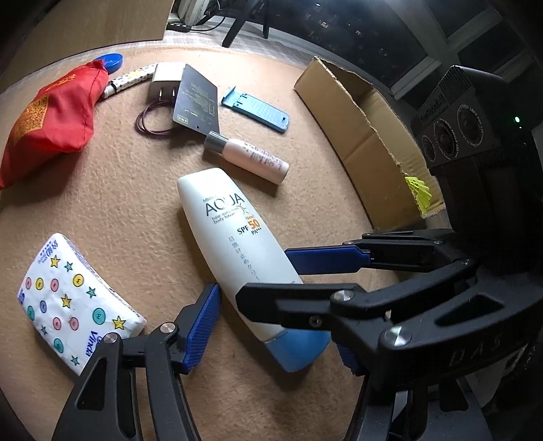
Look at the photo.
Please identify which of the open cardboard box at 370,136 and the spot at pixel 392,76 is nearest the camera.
The open cardboard box at 370,136

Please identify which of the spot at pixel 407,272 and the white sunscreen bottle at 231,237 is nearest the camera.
The white sunscreen bottle at 231,237

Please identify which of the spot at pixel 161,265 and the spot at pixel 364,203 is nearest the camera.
The spot at pixel 161,265

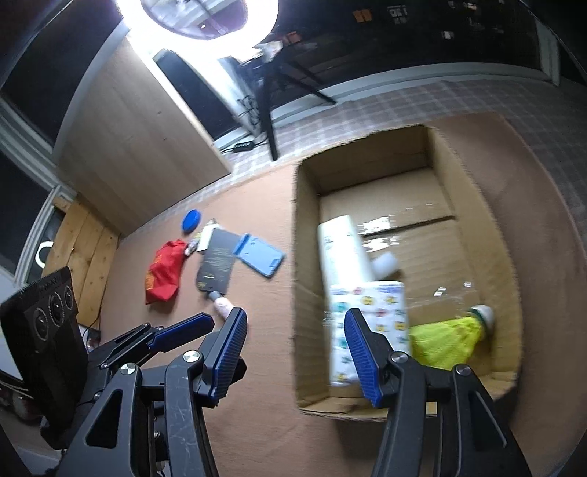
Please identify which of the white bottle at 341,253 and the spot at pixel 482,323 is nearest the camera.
The spot at pixel 482,323

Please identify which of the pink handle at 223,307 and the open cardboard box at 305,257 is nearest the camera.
The open cardboard box

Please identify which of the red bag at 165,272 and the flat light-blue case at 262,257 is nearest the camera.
The flat light-blue case

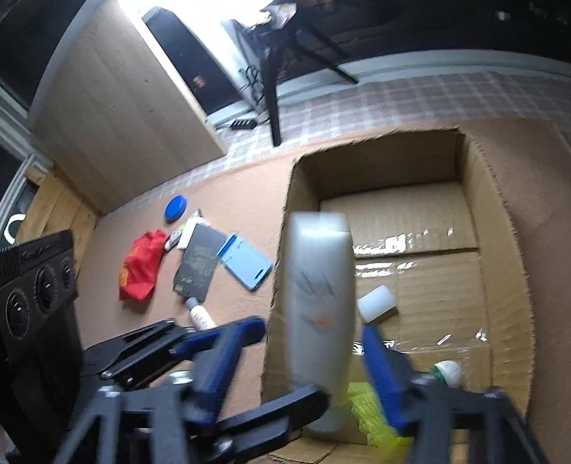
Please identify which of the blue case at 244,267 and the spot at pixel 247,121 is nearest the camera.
The blue case at 244,267

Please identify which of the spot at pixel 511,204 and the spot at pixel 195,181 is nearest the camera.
The spot at pixel 511,204

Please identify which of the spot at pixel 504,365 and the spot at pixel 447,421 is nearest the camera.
The spot at pixel 447,421

